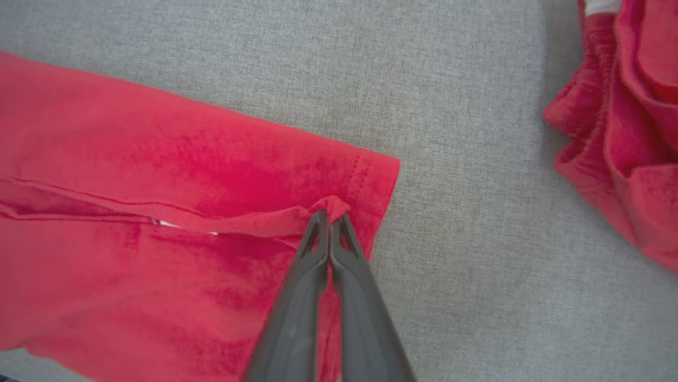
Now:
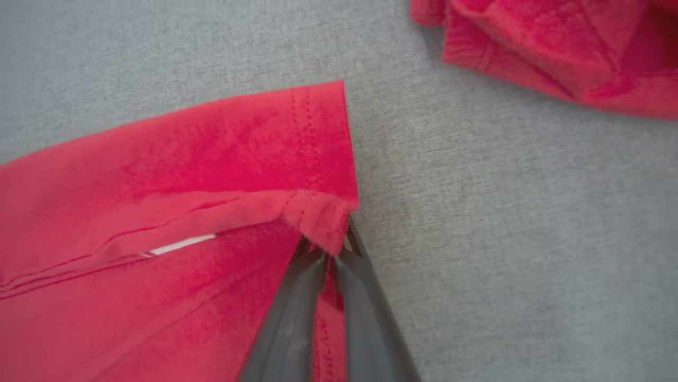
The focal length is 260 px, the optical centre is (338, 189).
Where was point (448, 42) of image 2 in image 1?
[573, 164]
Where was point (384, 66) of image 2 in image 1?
[501, 145]
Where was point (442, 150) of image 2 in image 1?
[518, 238]
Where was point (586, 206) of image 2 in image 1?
[601, 322]
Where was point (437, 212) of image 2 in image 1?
[494, 286]
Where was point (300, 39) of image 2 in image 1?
[437, 84]
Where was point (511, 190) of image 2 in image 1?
[555, 290]
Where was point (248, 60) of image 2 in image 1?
[382, 83]
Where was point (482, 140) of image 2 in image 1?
[551, 243]
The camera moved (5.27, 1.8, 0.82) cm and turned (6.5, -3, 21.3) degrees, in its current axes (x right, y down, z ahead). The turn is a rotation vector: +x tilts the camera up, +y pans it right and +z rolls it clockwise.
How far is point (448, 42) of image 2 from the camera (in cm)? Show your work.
Match in image 1: (573, 164)
Lens distortion: too large to triangulate
Depth by eye ≈ 9.1 cm
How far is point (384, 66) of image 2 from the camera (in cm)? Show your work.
Match in image 1: (501, 145)
Lens distortion: small
With the camera's turn undone = (501, 145) rotated by (-6.5, 3, -21.3) degrees = (494, 115)
Disparity in x = 494 − 384 = 110 px
Pixels from centre = 494 − 338 = 156 px
Depth = (focal length × move right − pixels from centre × move ahead) / disparity = (260 × 5.27 − 156 × 0.82) / 110 = (1370.2 − 127.92) / 110 = 1242.28 / 110 = 11.3 cm
